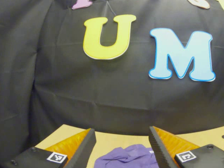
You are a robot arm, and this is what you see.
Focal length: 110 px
1. The light wooden table at (112, 141) from the black cloth wall at (122, 90), distance? Roughly is fine. Reply in plain English.
It comes to 13 inches.
2. Which is further into the scene, the light wooden table at (112, 141) or point (38, 140)? Reply in plain English.
I'd go with point (38, 140).
3. Please report the distance between the lens and the black cloth wall at (122, 90). Roughly is fine. Reply in plain English.
The camera is 25 inches from the black cloth wall at (122, 90).
4. Is point (70, 126) out past 10 inches from the camera? Reply YES or NO.
YES
5. Please report the distance between the lens and point (95, 95). Roughly is fine. Reply in plain English.
About 28 inches from the camera.
6. Find the real distance, not the image one, between point (38, 140) and point (179, 123). Roughly is fine. Reply in plain English.
About 54 inches.
